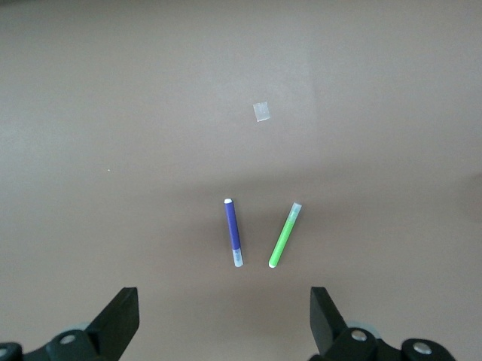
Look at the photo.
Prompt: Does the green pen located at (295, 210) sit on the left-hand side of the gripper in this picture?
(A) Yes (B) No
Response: B

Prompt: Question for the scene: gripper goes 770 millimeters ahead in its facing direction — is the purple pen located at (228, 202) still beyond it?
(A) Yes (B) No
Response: B

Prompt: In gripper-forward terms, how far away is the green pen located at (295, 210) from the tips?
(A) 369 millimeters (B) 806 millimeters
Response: A

